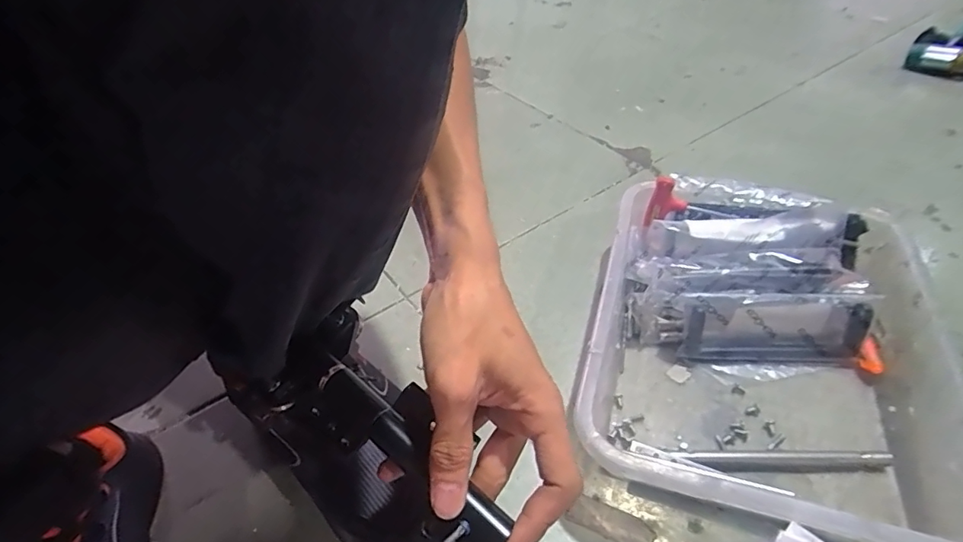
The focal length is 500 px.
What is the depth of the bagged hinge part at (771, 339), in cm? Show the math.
Opposite edges: (629, 323), (870, 326)
Actual size ≈ 22.2 cm
Size in the image = √((870 - 629)² + (326 - 323)²) = 241 px
Distance = focal length × actual size / size in the image = 500 × 22.2 / 241 = 46.1 cm
